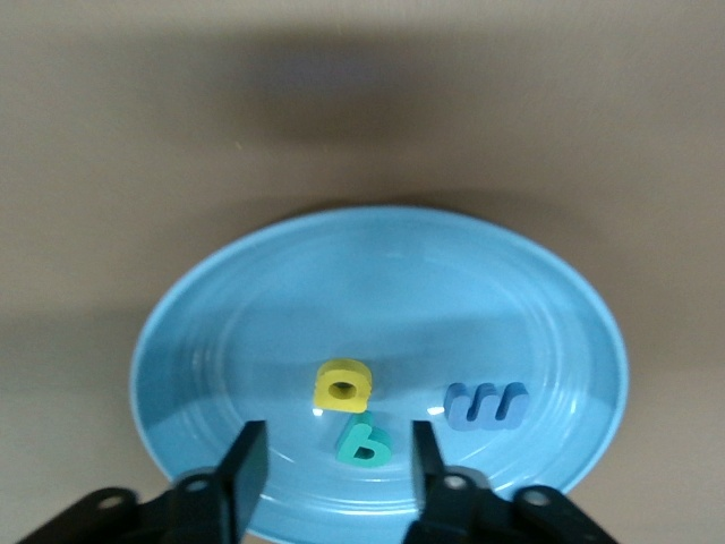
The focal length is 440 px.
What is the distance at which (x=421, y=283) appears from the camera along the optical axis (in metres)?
0.167

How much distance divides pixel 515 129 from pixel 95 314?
0.175m

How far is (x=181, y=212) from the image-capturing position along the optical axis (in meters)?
0.156

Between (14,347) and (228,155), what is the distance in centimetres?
13.2

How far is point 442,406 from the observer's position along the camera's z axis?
7.89 inches

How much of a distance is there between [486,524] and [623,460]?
174 millimetres

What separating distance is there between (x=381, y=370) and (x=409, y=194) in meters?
0.078

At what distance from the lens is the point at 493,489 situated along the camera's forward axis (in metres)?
0.215

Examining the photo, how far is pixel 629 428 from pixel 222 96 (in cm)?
23.9

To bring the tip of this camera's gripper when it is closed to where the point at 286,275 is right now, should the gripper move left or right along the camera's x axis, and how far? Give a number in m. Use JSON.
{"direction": "left", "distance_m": 0.019}

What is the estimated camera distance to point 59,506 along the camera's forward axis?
0.244 meters

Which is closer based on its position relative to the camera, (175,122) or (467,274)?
(175,122)

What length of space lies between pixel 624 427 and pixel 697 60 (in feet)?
0.557

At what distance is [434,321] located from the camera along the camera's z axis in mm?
176

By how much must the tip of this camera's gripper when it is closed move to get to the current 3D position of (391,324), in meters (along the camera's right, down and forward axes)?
(0.021, -0.043, 0.013)

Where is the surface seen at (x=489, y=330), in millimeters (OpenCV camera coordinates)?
(50, 22, 178)

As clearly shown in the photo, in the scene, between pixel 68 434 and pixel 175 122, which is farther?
pixel 68 434

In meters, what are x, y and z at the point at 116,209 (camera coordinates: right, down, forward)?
(-0.089, -0.024, 0.155)

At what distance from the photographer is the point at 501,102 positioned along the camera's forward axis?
0.139 m

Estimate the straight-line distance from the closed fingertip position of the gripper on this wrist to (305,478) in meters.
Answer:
0.072

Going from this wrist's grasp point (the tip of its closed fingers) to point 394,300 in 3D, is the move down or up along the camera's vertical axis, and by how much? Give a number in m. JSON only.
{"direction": "up", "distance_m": 0.053}

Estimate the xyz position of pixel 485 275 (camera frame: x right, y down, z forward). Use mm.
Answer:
(45, 0, 164)

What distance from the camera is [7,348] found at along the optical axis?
7.31 inches

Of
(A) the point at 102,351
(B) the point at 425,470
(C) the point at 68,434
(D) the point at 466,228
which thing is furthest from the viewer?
(C) the point at 68,434

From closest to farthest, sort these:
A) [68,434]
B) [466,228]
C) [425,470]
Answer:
[425,470] → [466,228] → [68,434]

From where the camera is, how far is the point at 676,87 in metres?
0.138

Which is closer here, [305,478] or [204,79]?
[204,79]
